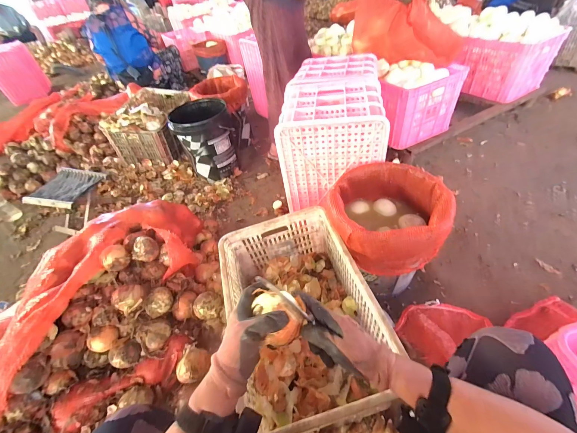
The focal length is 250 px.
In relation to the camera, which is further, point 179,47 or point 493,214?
point 179,47

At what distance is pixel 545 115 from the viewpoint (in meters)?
1.620

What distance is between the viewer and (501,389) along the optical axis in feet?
1.120

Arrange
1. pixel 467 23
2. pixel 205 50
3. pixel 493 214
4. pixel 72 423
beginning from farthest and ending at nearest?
1. pixel 205 50
2. pixel 467 23
3. pixel 493 214
4. pixel 72 423

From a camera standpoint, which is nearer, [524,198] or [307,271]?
[307,271]

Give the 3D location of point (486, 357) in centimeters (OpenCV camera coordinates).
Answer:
(28.8, 20.5, 37.1)

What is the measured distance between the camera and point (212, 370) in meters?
0.353

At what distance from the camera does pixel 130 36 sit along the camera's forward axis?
1.754 m

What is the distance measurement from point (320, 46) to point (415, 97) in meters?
0.744

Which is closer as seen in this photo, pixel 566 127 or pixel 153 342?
pixel 153 342

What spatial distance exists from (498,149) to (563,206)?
429 millimetres

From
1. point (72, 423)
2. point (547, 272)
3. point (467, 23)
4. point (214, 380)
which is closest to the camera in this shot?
point (214, 380)

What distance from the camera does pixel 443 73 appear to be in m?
1.104

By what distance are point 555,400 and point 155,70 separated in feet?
8.227

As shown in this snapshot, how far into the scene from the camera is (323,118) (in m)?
0.765

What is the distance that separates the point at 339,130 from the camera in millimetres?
778

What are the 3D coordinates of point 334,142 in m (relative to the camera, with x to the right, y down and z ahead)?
(0.148, -0.235, 0.813)

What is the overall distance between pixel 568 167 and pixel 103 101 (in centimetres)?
272.2

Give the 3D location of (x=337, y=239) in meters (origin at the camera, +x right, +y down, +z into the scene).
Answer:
(0.140, 0.065, 0.725)

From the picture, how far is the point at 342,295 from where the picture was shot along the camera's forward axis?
2.737 feet

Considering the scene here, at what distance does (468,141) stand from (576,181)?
496mm

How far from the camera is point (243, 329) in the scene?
1.176ft

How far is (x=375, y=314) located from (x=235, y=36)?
7.654ft
